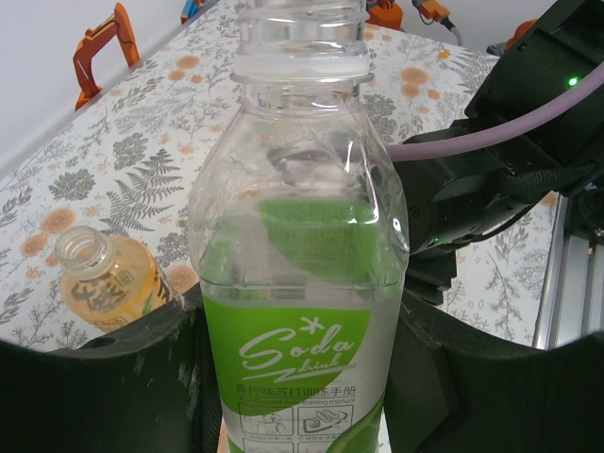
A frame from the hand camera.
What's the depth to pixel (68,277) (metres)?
0.237
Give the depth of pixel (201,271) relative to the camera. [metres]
0.087
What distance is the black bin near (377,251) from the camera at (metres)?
Not visible.
